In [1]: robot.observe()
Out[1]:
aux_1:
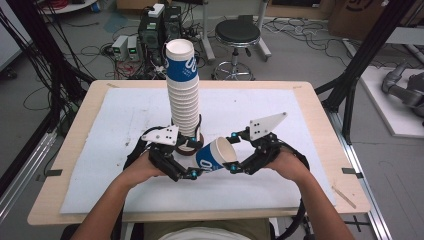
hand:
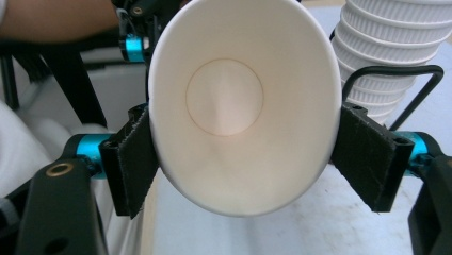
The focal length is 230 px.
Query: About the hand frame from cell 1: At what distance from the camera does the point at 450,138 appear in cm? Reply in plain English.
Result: It's about 28.3 cm away.
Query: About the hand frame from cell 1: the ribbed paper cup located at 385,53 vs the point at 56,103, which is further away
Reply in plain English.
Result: That's the point at 56,103.
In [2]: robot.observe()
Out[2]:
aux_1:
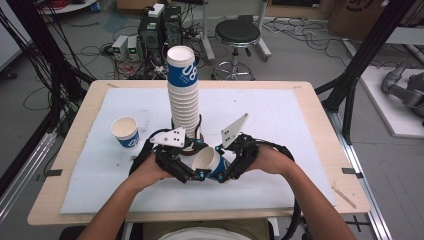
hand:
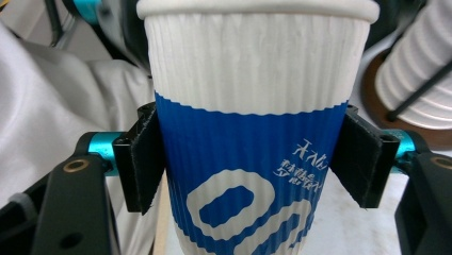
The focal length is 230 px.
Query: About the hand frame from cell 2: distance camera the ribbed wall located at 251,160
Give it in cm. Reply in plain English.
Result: Close to 6.7 cm.
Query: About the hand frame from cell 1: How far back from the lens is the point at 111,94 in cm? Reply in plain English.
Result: That's 129.5 cm.
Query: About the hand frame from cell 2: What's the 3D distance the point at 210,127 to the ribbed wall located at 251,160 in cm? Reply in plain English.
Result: roughly 1.5 cm
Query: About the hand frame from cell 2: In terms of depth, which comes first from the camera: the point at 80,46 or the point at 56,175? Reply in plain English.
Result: Going with the point at 56,175.
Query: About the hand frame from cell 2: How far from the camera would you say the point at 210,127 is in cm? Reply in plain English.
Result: 6.4 cm or so.
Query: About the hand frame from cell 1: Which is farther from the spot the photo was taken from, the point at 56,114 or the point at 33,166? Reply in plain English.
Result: Farther: the point at 56,114
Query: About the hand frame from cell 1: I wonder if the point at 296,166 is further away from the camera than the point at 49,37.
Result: Nope
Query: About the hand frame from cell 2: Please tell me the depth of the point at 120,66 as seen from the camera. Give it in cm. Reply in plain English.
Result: Its depth is about 34.8 cm.
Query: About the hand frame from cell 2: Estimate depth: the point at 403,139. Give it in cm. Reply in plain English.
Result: That's 7.9 cm.
